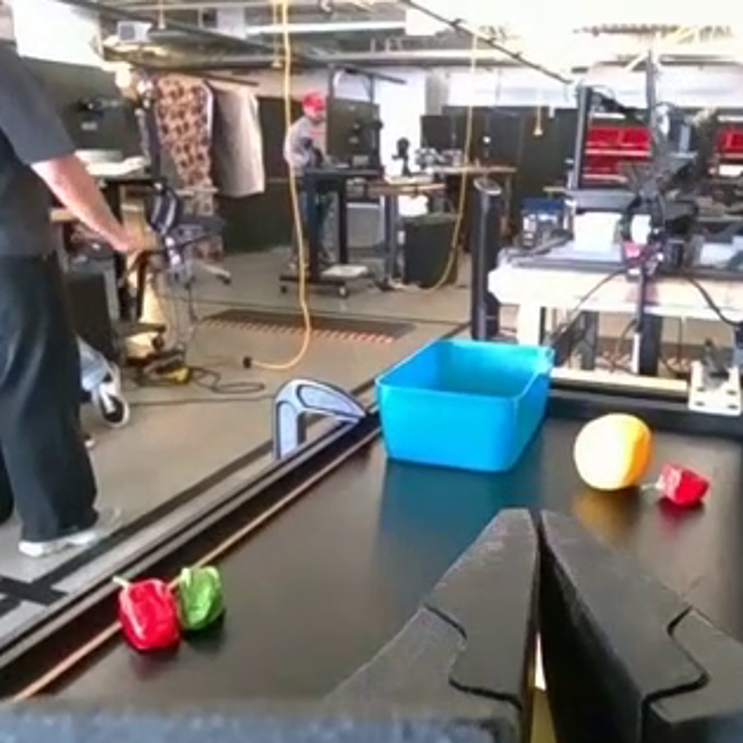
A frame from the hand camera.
(1) What's the depth of the small red pepper near column 685, row 484 in this frame? Tell me briefly.
Solution: Close to 555 mm.
(2) What's the depth of the lemon near column 612, row 454 in this frame? Tell me briefly.
Solution: Close to 564 mm.
(3) The lemon near column 612, row 454: how wide? Tell me briefly.
Solution: Best guess: 56 mm.
(4) Let me check the distance from the small red pepper near column 685, row 484 to the lemon near column 612, row 454. Tell me briefly.
Solution: 57 mm or so.
